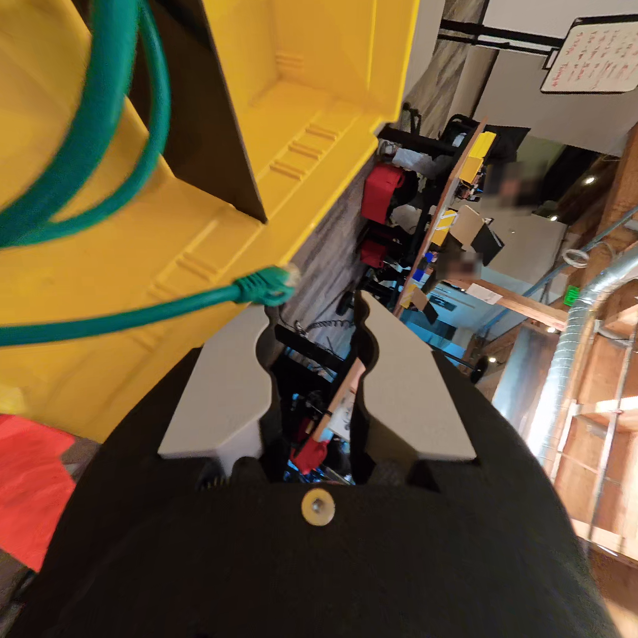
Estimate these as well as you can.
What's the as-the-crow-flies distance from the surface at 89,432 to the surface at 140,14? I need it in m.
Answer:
roughly 0.16 m
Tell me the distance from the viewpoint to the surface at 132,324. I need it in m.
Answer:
roughly 0.09 m
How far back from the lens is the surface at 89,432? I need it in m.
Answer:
roughly 0.12 m
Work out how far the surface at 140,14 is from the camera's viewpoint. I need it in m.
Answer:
roughly 0.09 m
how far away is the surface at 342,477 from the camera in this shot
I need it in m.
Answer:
roughly 2.33 m
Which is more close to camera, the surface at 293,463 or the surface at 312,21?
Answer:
the surface at 312,21
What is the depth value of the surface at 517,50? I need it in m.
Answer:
roughly 2.19 m
